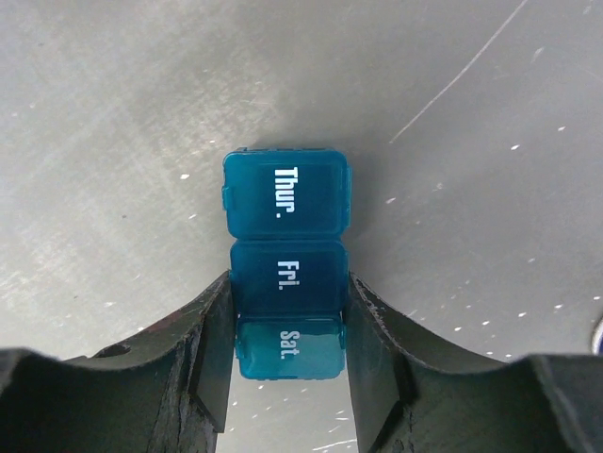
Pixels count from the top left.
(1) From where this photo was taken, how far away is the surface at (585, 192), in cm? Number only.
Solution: 13.8
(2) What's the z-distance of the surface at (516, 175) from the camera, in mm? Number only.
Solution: 137
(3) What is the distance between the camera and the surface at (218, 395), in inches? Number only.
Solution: 4.0
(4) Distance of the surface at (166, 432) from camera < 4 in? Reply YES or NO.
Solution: YES
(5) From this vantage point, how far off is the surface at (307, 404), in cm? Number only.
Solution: 17.5
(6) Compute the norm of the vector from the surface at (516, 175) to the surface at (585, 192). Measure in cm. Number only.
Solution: 2.8
